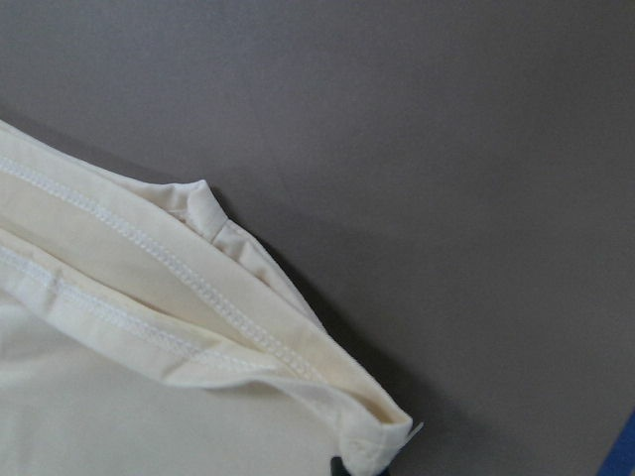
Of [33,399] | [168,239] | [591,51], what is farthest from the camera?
[33,399]

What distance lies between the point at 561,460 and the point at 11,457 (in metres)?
0.257

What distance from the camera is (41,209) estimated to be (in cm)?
21.3

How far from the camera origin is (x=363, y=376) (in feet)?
0.536

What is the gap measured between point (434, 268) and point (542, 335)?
0.154 feet

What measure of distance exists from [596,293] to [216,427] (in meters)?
0.160

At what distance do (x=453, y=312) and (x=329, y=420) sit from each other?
0.063 m

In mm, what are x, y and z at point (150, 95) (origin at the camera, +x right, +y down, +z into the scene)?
(-73, -61, 200)

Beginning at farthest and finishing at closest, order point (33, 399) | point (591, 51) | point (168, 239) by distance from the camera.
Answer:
point (33, 399) > point (168, 239) > point (591, 51)

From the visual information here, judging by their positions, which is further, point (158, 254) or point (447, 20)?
point (158, 254)

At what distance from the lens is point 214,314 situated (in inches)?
7.50

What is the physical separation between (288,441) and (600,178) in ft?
0.504

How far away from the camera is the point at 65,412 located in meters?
0.221

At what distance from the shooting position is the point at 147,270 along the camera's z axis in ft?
0.656

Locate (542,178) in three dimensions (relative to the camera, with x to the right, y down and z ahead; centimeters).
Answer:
(8.2, -2.1, 16.8)

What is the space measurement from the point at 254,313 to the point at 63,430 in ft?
0.405

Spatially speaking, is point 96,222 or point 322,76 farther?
point 96,222

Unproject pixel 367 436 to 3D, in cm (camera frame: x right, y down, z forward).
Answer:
(1.7, 6.9, 15.7)

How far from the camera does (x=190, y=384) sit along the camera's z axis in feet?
0.642

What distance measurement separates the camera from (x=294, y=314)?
0.589 feet

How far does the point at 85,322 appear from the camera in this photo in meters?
0.207

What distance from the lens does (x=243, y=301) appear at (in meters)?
0.187
